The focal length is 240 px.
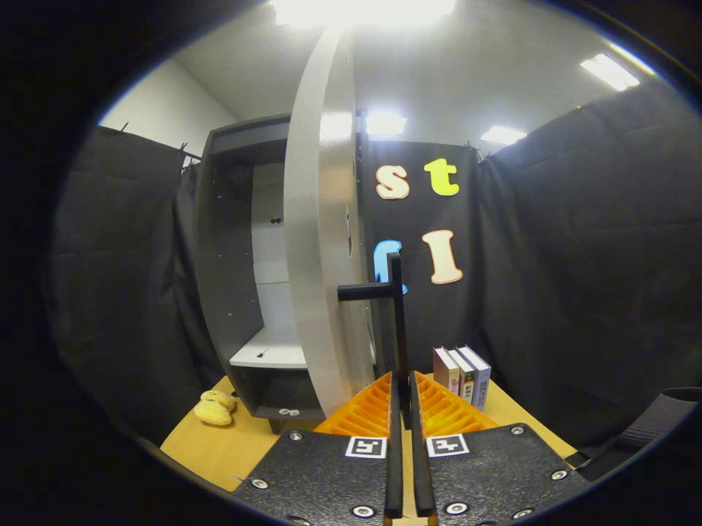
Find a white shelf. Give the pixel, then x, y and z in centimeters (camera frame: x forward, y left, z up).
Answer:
[270,351], at (54.3, 21.4, -24.5)

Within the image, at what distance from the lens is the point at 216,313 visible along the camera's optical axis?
0.477 m

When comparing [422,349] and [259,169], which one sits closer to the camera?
[259,169]

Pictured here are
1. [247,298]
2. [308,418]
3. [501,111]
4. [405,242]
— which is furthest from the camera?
[501,111]

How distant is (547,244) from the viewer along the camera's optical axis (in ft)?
2.375

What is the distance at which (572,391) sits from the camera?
1.544ft

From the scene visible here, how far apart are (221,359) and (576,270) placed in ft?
3.667

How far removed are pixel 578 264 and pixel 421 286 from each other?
74.9cm

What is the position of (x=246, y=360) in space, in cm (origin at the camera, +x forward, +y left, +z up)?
(48.5, 25.9, -25.2)

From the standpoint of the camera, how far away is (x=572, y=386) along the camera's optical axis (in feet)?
1.575

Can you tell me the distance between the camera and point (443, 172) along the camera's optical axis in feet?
4.064

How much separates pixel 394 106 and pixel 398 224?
1558 millimetres

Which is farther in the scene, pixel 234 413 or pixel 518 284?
pixel 518 284

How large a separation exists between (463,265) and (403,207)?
480 millimetres

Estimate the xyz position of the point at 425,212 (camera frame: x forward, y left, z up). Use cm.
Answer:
(120.7, -38.5, 31.1)

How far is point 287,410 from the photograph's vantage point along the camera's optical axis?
51.9cm

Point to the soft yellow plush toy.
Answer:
(215, 407)

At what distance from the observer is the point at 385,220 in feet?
3.990

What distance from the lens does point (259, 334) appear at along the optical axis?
668mm

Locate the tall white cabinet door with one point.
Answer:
(321,242)
